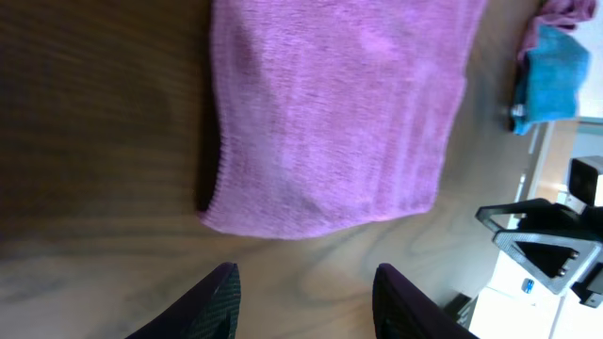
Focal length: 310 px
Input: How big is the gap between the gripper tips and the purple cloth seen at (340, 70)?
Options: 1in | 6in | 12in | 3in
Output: 6in
